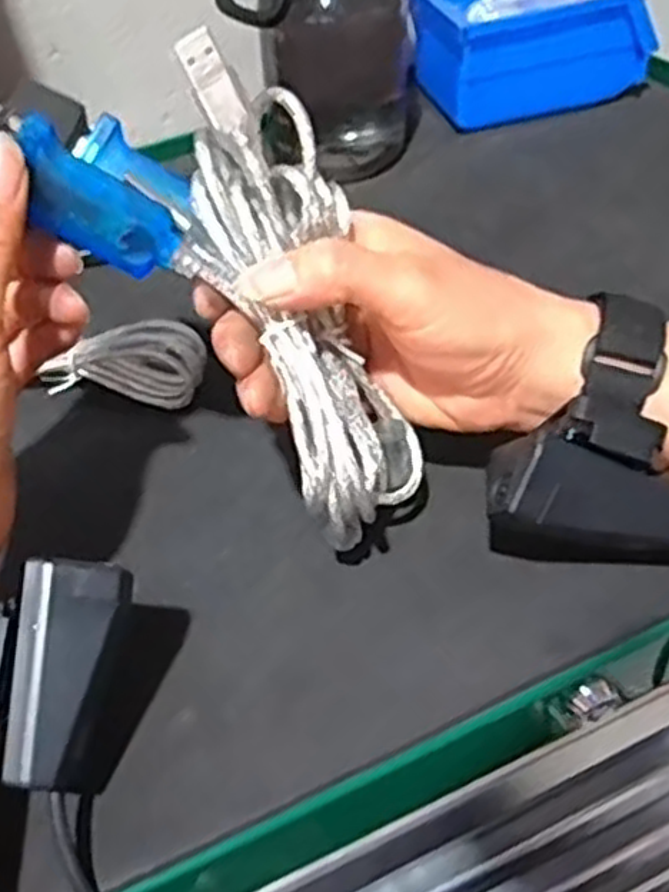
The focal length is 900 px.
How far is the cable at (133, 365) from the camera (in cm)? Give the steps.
Edges: (40, 366), (198, 389)
Physical span ≈ 7.8 cm
Apparent span = √((198 - 40)² + (389 - 366)²) = 160 px
Depth = focal length × physical span / apparent span = 900 × 7.8 / 160 = 43.9 cm
